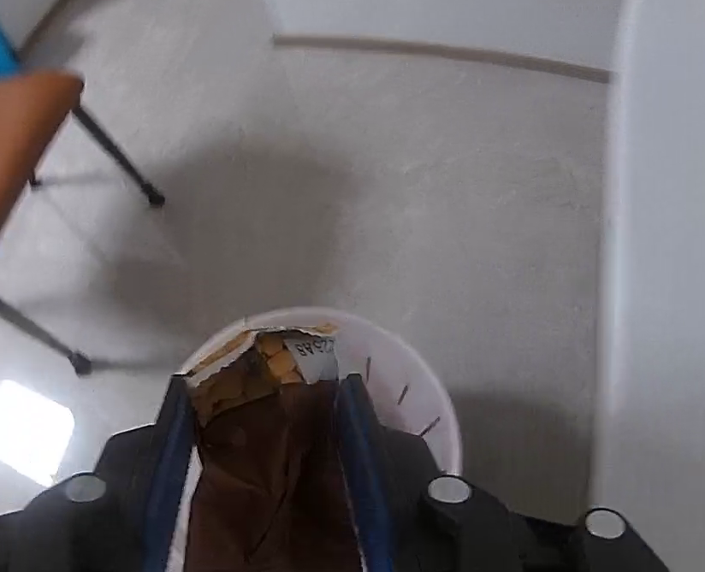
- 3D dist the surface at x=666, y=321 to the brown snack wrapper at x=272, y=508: 16.9 cm
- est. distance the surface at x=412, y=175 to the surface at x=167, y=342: 63.3 cm
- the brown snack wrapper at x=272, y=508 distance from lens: 11.3 cm
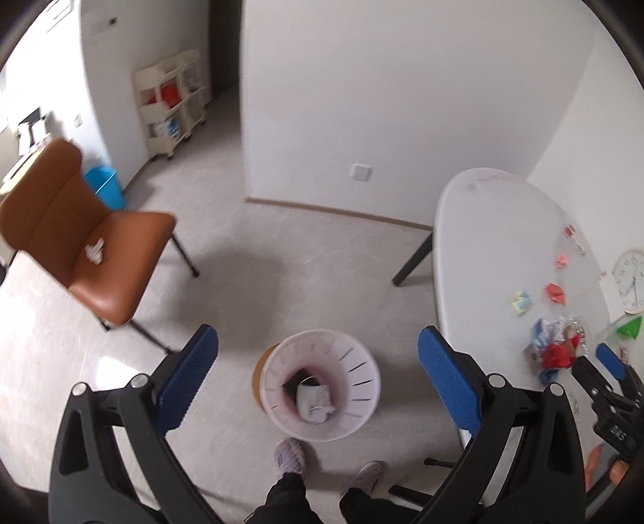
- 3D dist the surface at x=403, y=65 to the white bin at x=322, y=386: 122.0 cm
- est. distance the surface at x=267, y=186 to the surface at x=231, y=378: 103.8 cm
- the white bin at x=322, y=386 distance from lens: 66.8 cm
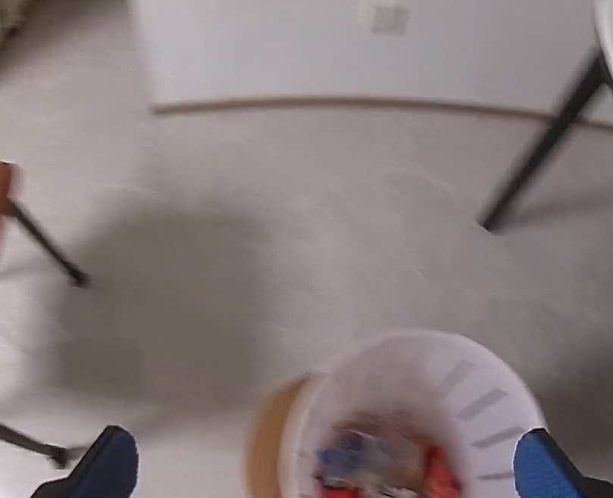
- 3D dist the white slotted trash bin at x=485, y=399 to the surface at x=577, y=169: 115.0 cm
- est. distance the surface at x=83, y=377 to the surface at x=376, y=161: 92.2 cm
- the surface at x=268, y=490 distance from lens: 59.2 cm
